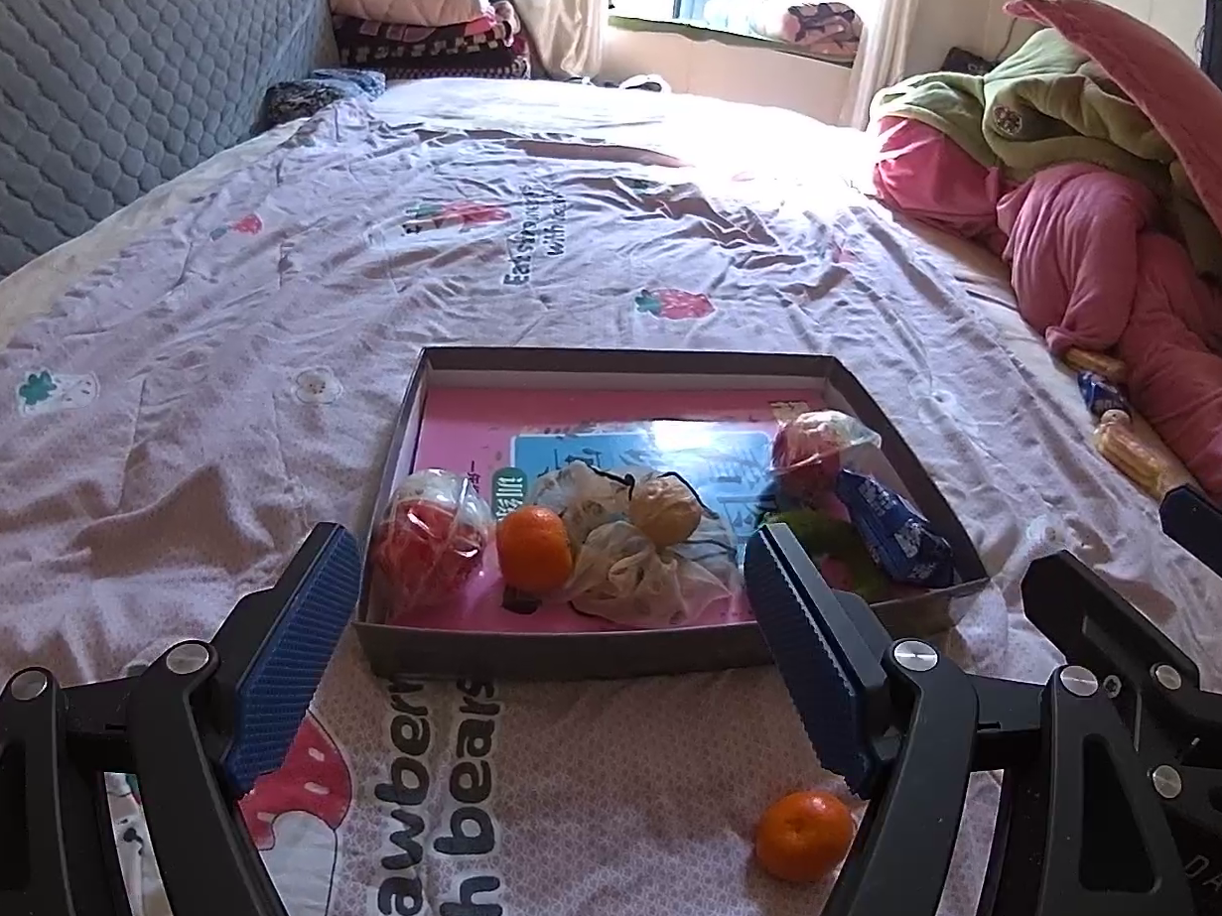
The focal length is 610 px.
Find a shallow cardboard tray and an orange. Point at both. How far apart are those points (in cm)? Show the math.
Shallow cardboard tray: pixel (432, 653), depth ≈ 22.7 cm
Orange: pixel (531, 537), depth ≈ 26.2 cm
Difference in the image plane ≈ 5.8 cm
Depth difference = 26.2 - 22.7 = 3.5 cm
Distance = √(difference in the image plane² + depth difference²) = √(5.8² + 3.5²) = 6.8 cm
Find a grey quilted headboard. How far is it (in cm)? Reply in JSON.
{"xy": [73, 62], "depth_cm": 56.4}
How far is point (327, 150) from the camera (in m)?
0.834
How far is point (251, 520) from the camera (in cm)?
30.0
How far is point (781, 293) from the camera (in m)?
0.587
